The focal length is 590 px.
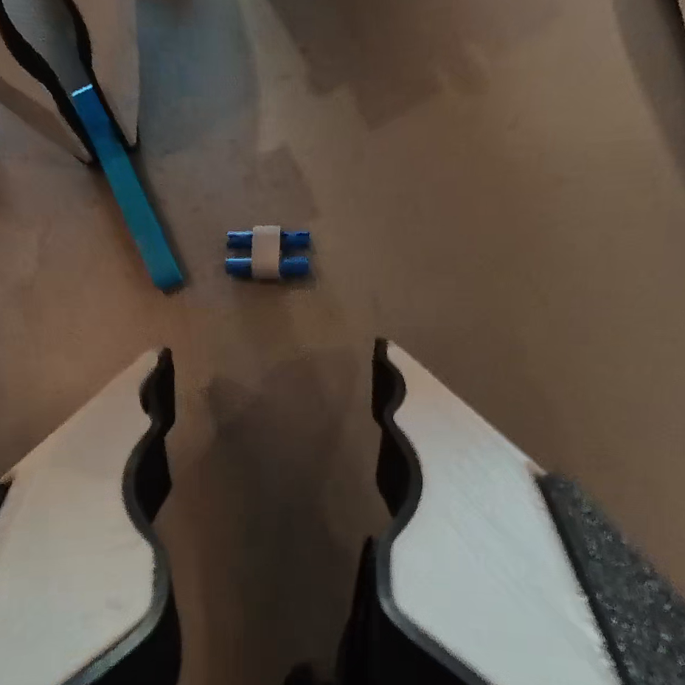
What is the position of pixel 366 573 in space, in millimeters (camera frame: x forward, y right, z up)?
(149, 6, -60)

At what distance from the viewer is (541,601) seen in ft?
0.238

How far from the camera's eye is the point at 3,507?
0.262 ft

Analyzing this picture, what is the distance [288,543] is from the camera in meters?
0.154

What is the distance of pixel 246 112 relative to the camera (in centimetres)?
19.2

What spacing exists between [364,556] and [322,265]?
83mm

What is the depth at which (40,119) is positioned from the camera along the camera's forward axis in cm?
16.8

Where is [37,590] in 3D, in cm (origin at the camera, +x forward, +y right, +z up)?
(6.7, -3.8, -3.1)

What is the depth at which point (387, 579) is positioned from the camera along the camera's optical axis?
0.242 ft

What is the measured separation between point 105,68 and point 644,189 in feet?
0.494

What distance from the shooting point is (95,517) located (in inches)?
3.13

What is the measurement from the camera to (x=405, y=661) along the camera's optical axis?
0.068 meters

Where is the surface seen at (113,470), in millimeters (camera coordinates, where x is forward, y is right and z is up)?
(88, -36, -20)

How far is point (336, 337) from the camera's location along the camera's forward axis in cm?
17.0
